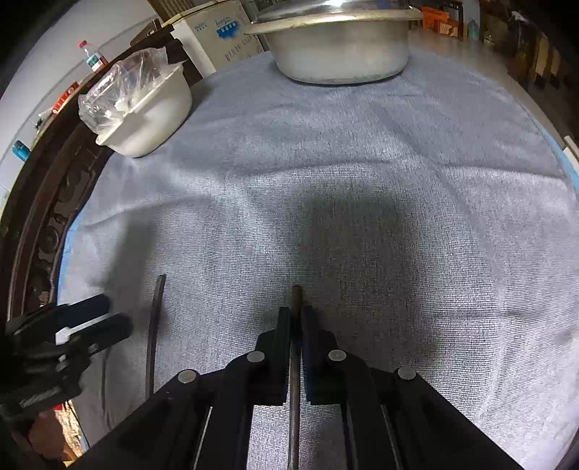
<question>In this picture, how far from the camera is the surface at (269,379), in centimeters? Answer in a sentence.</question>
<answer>Seen from the camera, the surface at (269,379) lies at a depth of 7.0 centimeters.</answer>
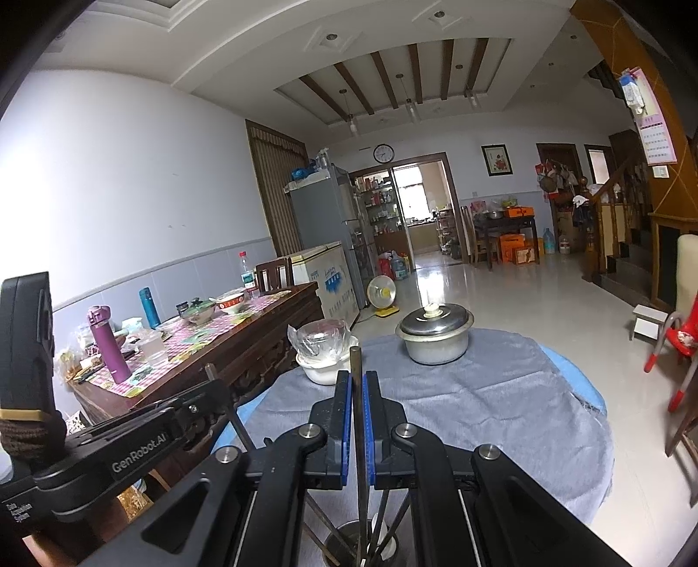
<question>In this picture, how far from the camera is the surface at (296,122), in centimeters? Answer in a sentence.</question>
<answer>Seen from the camera, the surface at (296,122) lies at a depth of 302.7 centimeters.</answer>
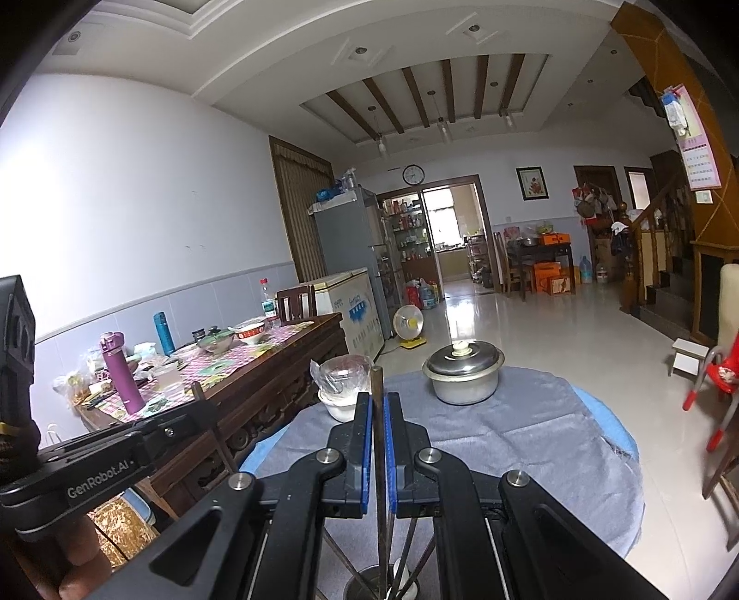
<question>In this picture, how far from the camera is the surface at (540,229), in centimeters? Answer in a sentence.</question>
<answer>Seen from the camera, the surface at (540,229) lies at a depth of 380.7 centimeters.</answer>
